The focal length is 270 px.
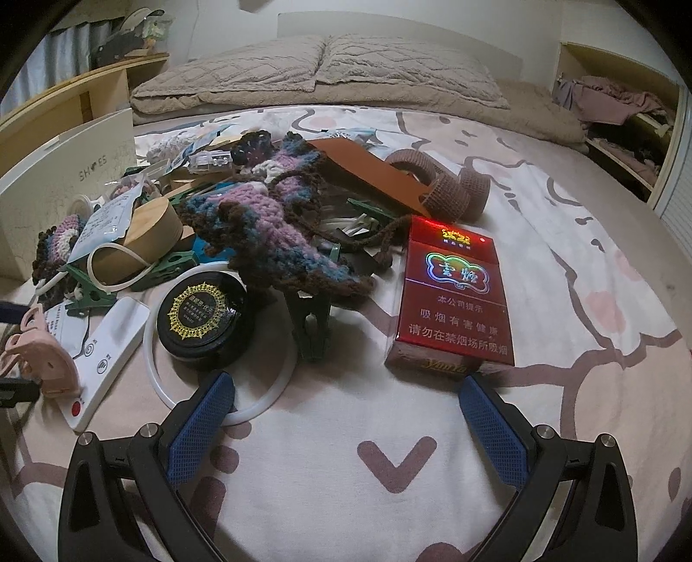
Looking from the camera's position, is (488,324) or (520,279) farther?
(520,279)

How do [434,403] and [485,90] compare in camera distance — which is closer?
[434,403]

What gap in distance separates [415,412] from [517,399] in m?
0.050

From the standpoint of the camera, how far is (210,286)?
0.381ft

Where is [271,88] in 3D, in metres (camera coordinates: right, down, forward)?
(-0.234, -0.641, 0.609)

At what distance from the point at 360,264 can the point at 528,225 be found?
18.4 centimetres

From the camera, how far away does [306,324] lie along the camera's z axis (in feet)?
0.365

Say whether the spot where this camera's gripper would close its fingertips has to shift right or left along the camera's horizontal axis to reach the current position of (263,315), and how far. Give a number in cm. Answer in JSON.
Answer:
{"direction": "left", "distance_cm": 4.2}

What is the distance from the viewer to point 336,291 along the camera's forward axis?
0.286 feet

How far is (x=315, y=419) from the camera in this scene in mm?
93

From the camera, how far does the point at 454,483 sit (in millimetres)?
74

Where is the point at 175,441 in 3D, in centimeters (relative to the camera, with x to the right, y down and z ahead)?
(-5.1, 4.2, 5.8)

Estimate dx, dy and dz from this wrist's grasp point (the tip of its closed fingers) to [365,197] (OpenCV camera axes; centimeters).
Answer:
(0.9, -9.8, 2.7)

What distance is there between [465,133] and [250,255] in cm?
49.0

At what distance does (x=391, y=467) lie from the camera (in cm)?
8.1

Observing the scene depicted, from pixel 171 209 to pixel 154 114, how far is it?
0.924m

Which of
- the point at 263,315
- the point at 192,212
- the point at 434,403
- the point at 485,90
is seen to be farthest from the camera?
the point at 485,90

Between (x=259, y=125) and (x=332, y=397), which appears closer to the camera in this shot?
(x=332, y=397)

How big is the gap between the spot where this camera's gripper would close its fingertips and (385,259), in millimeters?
62

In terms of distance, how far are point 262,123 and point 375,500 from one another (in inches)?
15.59

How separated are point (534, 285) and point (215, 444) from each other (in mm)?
197

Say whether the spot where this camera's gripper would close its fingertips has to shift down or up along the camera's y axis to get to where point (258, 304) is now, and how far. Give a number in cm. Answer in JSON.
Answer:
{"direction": "up", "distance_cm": 3.3}

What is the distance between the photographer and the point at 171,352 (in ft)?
0.314

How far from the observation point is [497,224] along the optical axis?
0.196 metres

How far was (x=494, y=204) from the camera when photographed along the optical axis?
22.1 centimetres

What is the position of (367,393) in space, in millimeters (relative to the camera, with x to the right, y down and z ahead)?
(8, 38, 102)

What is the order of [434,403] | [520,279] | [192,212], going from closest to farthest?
[192,212], [434,403], [520,279]
